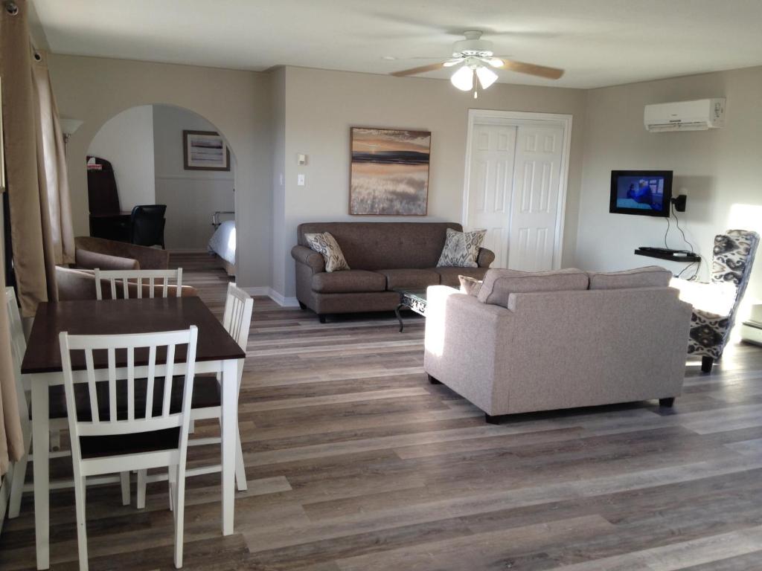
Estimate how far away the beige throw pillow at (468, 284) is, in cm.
411.1
